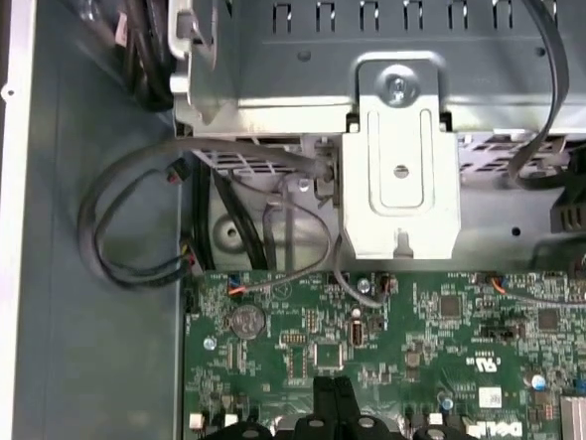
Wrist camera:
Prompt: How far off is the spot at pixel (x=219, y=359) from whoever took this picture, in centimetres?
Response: around 24.0cm

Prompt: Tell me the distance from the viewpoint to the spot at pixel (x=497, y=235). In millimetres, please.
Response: around 250mm

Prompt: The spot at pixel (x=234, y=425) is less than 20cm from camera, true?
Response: yes

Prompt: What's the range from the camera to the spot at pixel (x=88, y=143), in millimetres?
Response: around 149mm

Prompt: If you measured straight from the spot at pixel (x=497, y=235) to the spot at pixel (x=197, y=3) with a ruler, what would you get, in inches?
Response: around 8.7in

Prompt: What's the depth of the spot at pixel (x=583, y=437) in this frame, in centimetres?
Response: around 21.7cm

